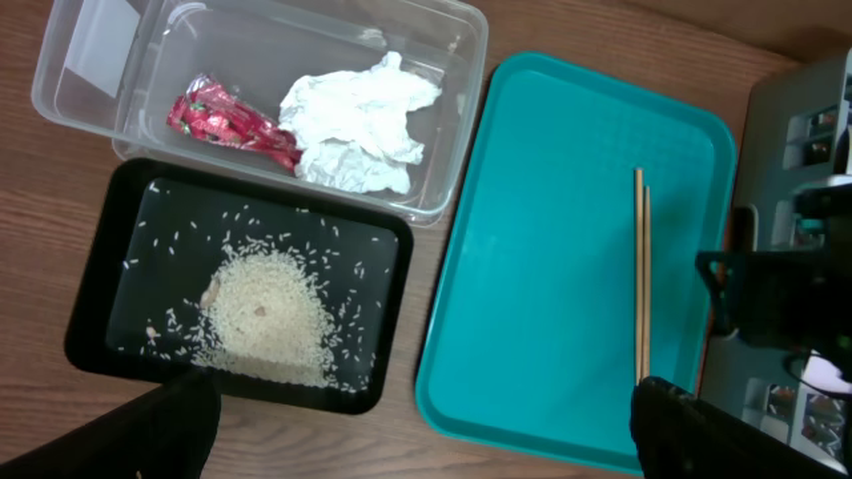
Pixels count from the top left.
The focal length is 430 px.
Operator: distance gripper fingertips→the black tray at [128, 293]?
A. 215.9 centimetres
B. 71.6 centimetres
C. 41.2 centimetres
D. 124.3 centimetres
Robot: C.
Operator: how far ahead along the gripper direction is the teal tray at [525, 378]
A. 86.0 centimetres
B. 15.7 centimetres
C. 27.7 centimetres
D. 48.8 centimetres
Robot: C.
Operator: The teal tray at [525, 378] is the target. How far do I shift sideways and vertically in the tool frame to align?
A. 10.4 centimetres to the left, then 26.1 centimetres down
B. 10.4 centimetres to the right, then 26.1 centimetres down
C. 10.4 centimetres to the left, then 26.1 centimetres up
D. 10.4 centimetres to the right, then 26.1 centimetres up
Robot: B.
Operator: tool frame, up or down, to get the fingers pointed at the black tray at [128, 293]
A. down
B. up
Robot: A.
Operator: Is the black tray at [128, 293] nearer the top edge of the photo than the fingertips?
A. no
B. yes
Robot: B.
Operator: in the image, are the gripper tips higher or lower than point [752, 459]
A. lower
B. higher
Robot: B.
